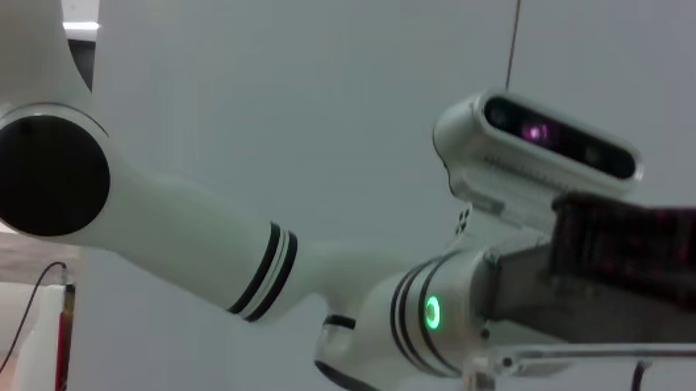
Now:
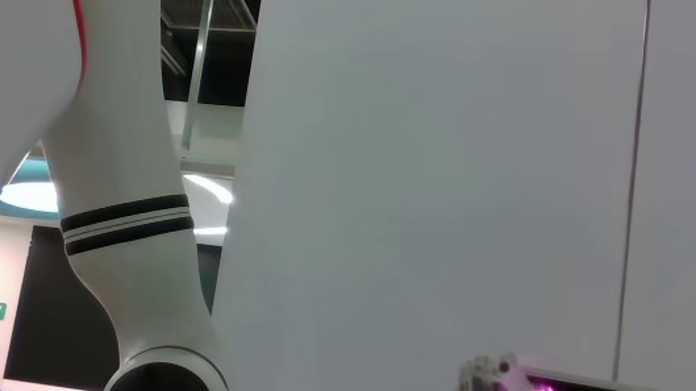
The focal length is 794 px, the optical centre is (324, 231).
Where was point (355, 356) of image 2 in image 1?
[247, 138]
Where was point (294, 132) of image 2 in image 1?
out of view
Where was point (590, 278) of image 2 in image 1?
[479, 55]
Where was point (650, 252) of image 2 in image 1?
[539, 27]
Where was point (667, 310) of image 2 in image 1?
[551, 85]
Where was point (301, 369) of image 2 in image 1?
[192, 152]
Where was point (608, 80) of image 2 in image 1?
out of view
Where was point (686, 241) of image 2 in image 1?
[574, 15]
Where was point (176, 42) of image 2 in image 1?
out of view
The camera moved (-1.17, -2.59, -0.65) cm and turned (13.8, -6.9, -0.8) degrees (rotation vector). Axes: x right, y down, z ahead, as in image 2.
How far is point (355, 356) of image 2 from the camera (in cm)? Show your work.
In image 1: (247, 138)
Lens distortion: small
Without the rotation = (247, 138) rotated by (-13.8, 6.9, 0.8) degrees = (343, 330)
Shift in y = 330 - 356 = -26 px
Pixels from centre = 330 - 231 = 99 px
Depth = (focal length * move down - pixels from centre * move ahead) / shift = (794 * (-2.59) - 99 * (-0.65)) / (-26) = (-2056.46 - (-64.35)) / (-26) = -1992.11 / (-26) = 76.6 cm
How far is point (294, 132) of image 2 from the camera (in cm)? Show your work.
In image 1: out of view, so can't triangulate
Depth: about 83.0 cm
